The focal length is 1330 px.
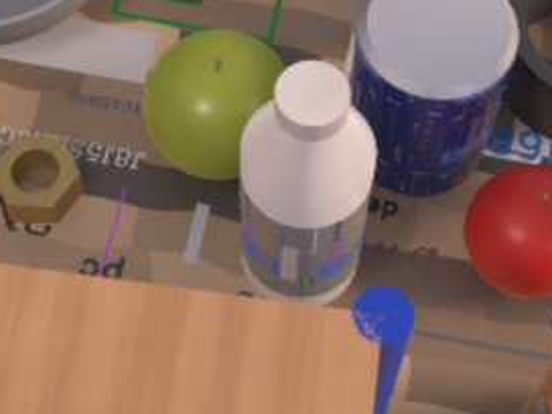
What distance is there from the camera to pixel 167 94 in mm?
638

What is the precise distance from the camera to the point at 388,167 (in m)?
0.66

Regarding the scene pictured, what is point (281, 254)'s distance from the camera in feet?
1.97

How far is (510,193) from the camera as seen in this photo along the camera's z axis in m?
0.62

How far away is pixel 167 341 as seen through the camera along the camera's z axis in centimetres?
36.5

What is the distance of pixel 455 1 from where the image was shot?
23.84 inches
